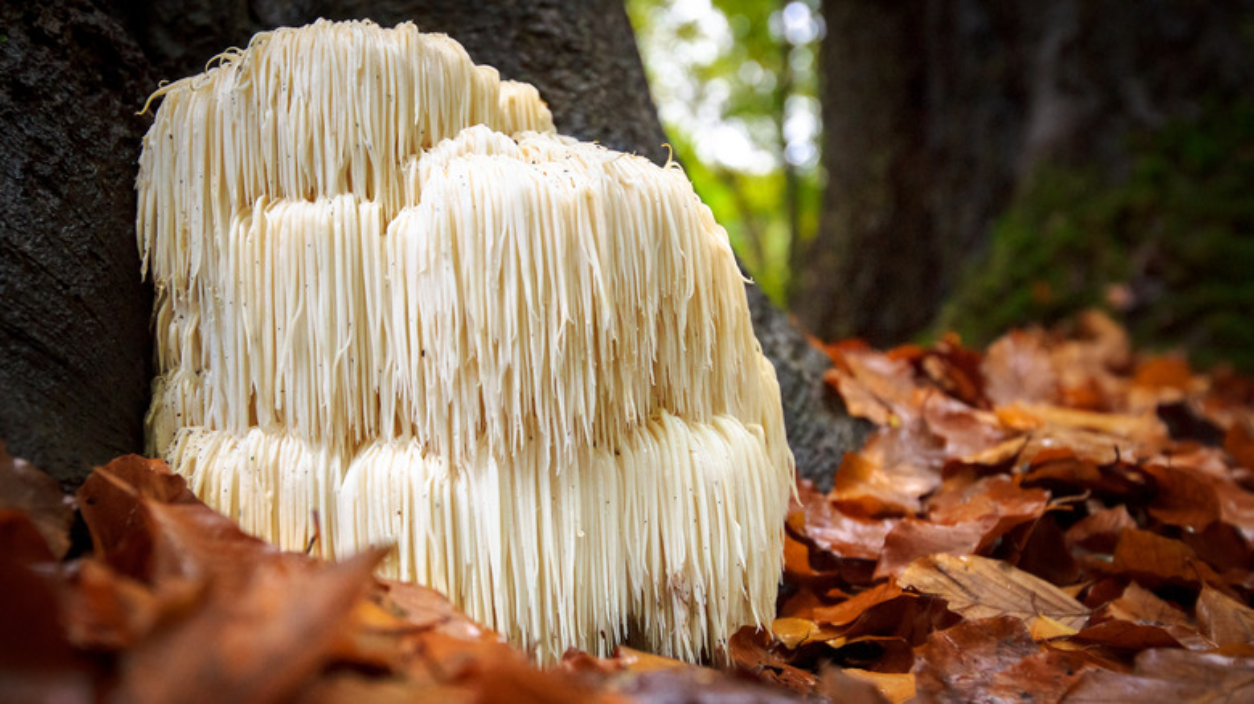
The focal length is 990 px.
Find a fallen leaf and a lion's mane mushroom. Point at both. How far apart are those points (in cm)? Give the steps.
Fallen leaf: pixel (992, 590), depth ≈ 40.9 cm
Lion's mane mushroom: pixel (457, 344), depth ≈ 32.1 cm
Difference in the image plane ≈ 22.9 cm
Depth difference = 40.9 − 32.1 = 8.8 cm
Distance = √(difference in the image plane² + depth difference²) = √(22.9² + 8.8²) = 24.5 cm
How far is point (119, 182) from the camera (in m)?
0.372
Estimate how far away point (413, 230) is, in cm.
32.3
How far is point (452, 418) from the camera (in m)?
0.330
